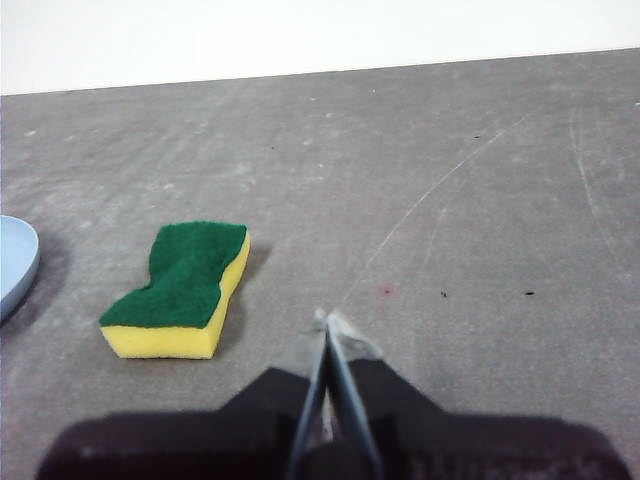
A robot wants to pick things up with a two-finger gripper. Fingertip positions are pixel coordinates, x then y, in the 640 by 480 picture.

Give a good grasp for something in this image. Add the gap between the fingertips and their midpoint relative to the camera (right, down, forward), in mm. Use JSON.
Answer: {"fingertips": [[144, 284], [242, 287]], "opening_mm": 73, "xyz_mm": [-94, 33, 313]}

